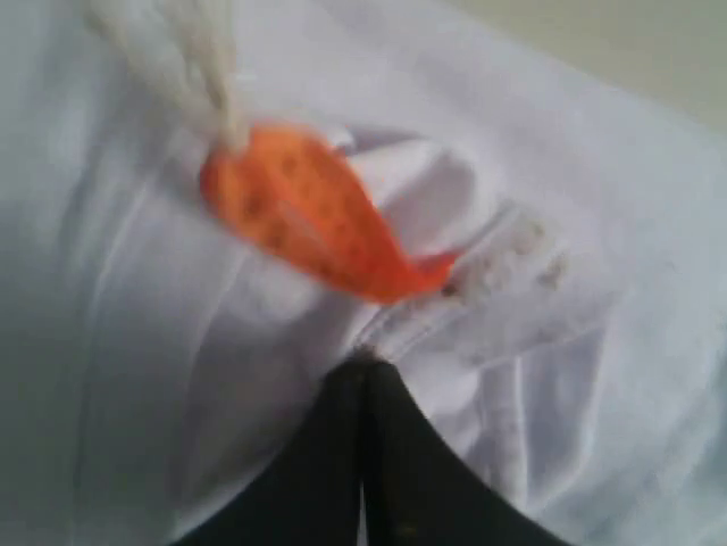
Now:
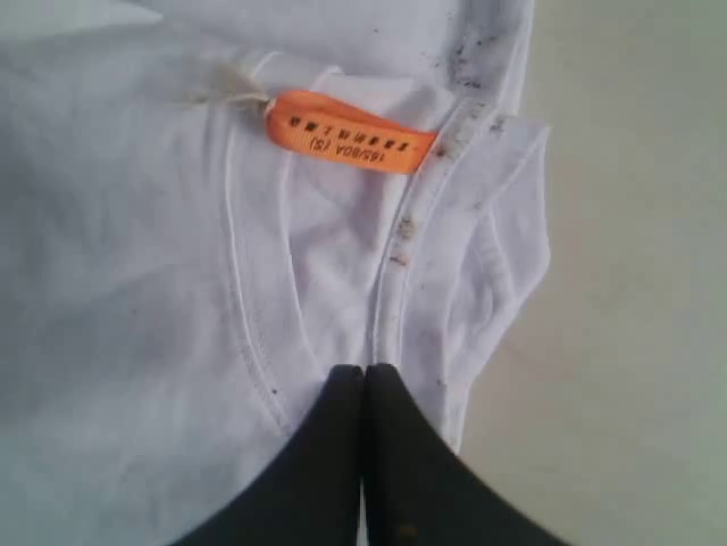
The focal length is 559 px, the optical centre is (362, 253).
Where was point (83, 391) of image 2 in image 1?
out of view
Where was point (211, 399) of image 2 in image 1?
out of view
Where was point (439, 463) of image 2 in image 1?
on the gripper
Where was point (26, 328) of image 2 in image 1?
out of view
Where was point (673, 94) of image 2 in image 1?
out of view
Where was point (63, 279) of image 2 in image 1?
out of view
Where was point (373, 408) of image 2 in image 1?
on the gripper
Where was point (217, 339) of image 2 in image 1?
out of view
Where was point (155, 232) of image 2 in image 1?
out of view
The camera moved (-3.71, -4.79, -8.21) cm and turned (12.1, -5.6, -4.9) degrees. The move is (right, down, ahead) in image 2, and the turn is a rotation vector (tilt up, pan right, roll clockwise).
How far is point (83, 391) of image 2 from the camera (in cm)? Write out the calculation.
Match in image 1: out of view, so can't triangulate
Depth by eye ≈ 20.4 cm
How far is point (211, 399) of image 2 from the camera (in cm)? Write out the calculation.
Match in image 1: out of view, so can't triangulate
Depth by eye ≈ 20.8 cm
